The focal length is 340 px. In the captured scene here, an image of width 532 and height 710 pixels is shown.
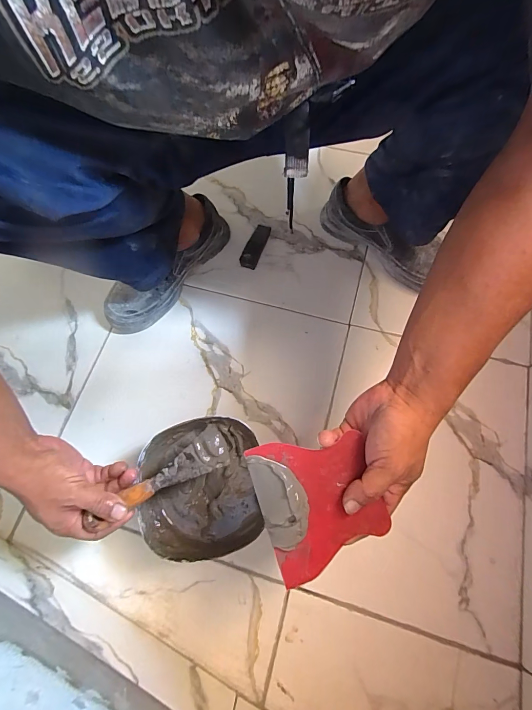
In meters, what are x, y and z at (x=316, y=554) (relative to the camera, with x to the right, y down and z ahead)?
(0.046, 0.180, 0.309)

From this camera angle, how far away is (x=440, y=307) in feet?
0.957

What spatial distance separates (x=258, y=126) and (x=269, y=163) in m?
0.511

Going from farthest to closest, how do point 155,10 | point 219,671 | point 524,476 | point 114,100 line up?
point 524,476 > point 219,671 > point 114,100 > point 155,10

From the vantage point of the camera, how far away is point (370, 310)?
23.64 inches

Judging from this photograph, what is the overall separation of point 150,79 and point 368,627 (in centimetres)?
59.2

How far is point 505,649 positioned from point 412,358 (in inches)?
15.63

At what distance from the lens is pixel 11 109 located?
22.7cm

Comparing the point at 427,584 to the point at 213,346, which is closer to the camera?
the point at 427,584

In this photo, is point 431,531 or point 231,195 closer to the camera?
point 431,531

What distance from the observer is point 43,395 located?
0.569m

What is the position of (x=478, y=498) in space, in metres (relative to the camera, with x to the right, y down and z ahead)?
(0.296, 0.201, 0.478)

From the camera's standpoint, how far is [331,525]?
31.3cm

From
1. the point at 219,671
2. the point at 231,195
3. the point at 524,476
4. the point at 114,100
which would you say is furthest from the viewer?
the point at 231,195

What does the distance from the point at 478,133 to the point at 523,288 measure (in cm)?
18.1

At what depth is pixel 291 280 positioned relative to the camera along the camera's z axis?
0.627 metres

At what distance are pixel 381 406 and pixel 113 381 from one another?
44.7cm

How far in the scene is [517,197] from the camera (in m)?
0.256

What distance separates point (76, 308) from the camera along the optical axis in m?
0.625

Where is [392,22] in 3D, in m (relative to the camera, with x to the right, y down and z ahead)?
(0.075, -0.196, 0.203)

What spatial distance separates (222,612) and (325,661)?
0.457 feet

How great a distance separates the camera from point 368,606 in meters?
0.442

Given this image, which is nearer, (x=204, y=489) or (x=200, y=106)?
(x=200, y=106)
